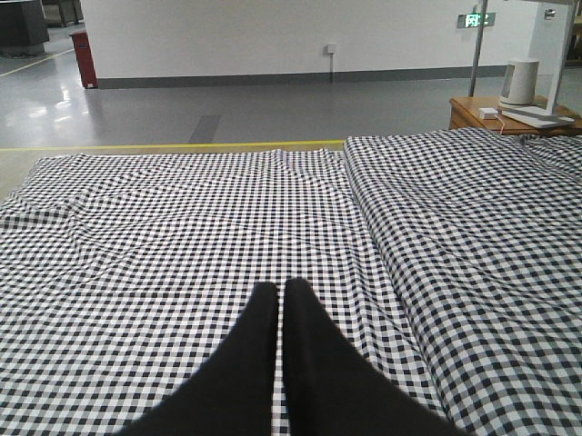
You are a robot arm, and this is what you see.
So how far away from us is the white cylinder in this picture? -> 1.81m.
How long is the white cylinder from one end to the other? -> 0.18m.
